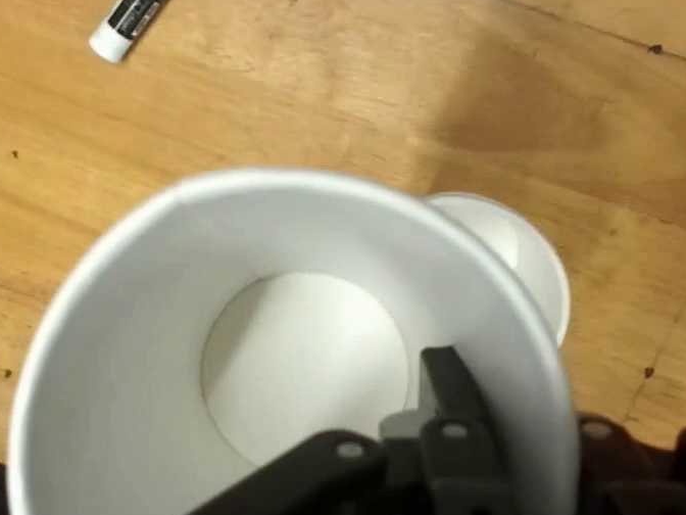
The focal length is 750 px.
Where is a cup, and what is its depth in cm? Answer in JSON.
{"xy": [244, 317], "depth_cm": 21.4}
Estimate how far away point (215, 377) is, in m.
0.215
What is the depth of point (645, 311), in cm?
40.2
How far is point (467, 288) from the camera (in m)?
0.146
